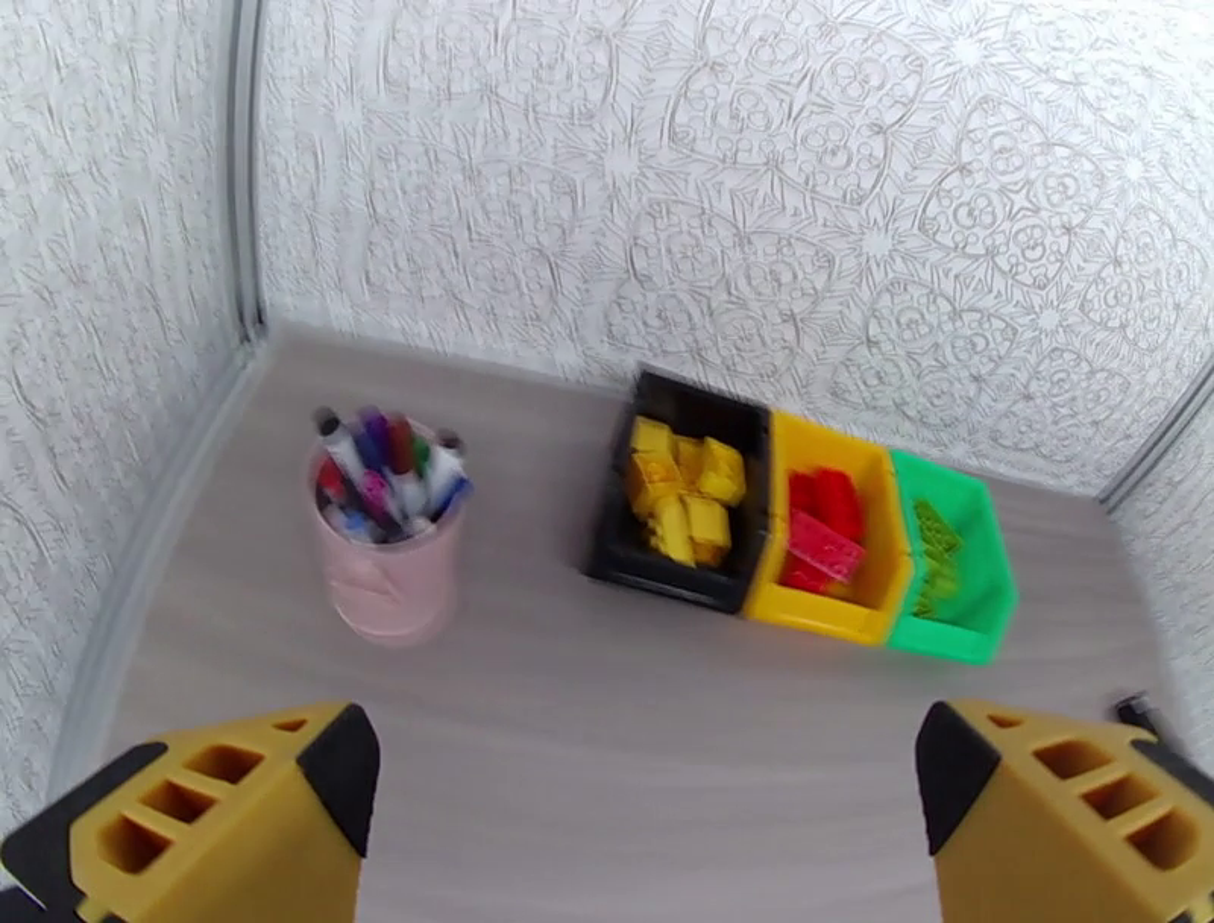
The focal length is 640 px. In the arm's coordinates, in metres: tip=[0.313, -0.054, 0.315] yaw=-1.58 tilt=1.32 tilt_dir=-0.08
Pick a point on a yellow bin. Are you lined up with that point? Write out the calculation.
Yellow bin: at (862, 617)
Where the gripper would land if lowered vertically: (486, 907)
Error right in the picture ≈ 0.260 m
Error up in the picture ≈ 0.220 m
Picture right, in the arm's axes = (cos(yaw), sin(yaw)) = (cos(-1.58), sin(-1.58)) = (-0.009, -1.000)
Picture up, in the arm's axes = (-sin(yaw), cos(yaw)) = (1.000, -0.009)
Move = error right * picture right + error up * picture up = 0.260 * (-0.009, -1.000) + 0.220 * (1.000, -0.009) = (0.218, -0.262) m
Goal = tip + move = (0.313, -0.054) + (0.218, -0.262) = (0.531, -0.316) m
Length of the move = sqrt(0.218^2 + (-0.262)^2) = 0.341 m
Lined up (within 0.02 m)? 0.341 >= 0.02, so no
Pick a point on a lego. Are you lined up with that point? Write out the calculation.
Lego: at (723, 478)
Where the gripper would land if lowered vertically: (486, 907)
Error right in the picture ≈ 0.146 m
Error up in the picture ≈ 0.332 m
Picture right, in the arm's axes = (cos(yaw), sin(yaw)) = (cos(-1.58), sin(-1.58)) = (-0.009, -1.000)
Picture up, in the arm's axes = (-sin(yaw), cos(yaw)) = (1.000, -0.009)
Move = error right * picture right + error up * picture up = 0.146 * (-0.009, -1.000) + 0.332 * (1.000, -0.009) = (0.331, -0.149) m
Goal = tip + move = (0.313, -0.054) + (0.331, -0.149) = (0.644, -0.203) m
Length of the move = sqrt(0.331^2 + (-0.149)^2) = 0.363 m
Lined up (within 0.02 m)? 0.363 >= 0.02, so no
